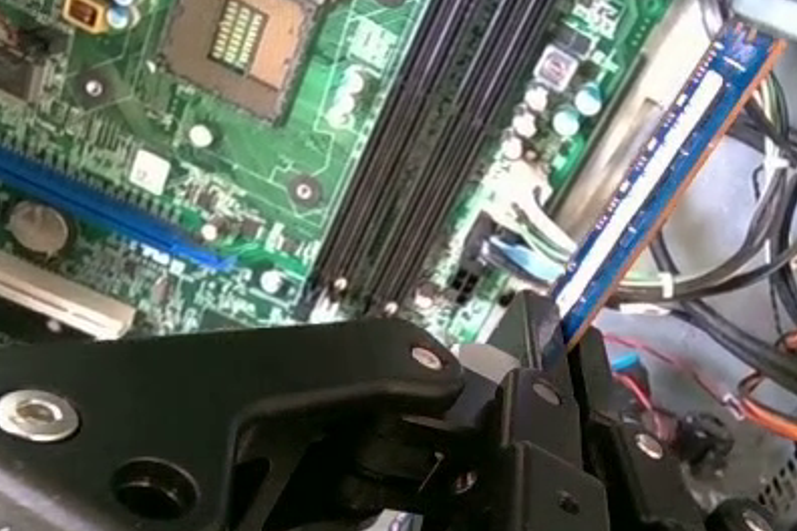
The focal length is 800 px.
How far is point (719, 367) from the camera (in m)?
0.33
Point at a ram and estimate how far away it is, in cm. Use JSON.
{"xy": [667, 173], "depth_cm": 14.7}
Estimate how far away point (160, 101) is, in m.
0.27
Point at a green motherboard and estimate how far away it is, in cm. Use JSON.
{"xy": [53, 173], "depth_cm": 27.9}
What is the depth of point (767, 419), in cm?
29.1
